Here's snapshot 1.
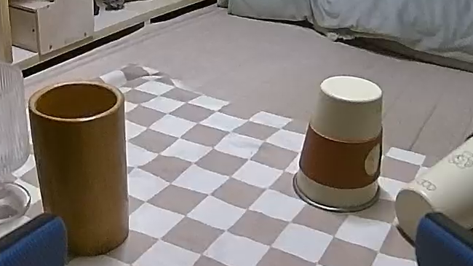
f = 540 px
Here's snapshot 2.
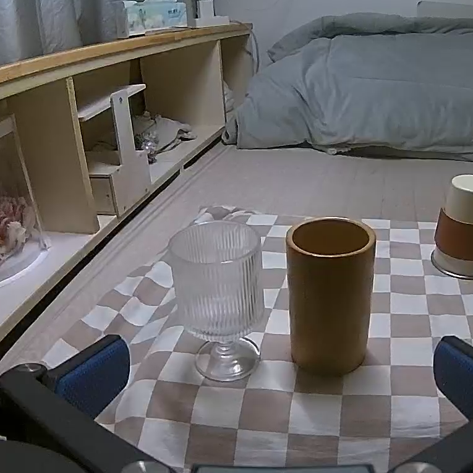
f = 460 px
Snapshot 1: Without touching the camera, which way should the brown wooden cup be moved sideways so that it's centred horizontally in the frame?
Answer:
right
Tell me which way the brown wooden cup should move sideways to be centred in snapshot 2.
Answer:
left
